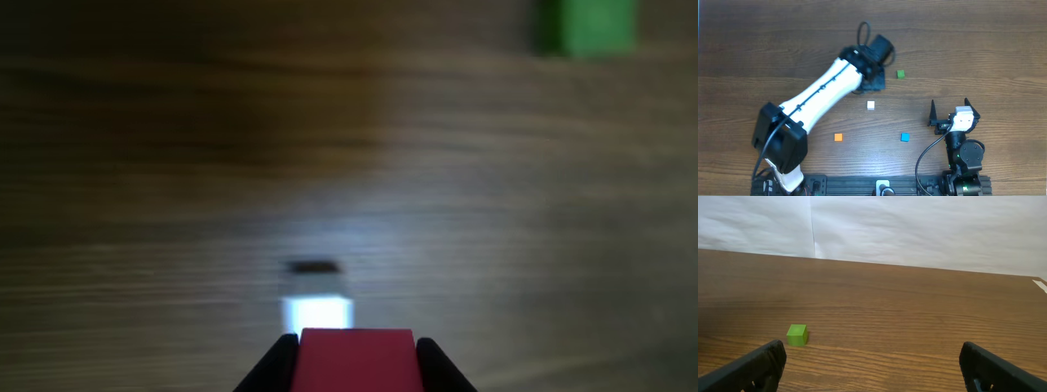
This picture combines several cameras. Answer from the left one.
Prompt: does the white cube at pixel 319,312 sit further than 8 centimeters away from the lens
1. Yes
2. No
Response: 1. Yes

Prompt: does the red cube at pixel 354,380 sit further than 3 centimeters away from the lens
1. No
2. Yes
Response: 2. Yes

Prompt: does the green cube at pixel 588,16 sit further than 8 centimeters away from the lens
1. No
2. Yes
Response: 2. Yes

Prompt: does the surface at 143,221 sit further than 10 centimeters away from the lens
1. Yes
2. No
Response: 1. Yes

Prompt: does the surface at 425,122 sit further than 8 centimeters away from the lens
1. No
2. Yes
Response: 2. Yes

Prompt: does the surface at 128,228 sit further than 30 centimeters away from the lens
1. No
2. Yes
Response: 1. No

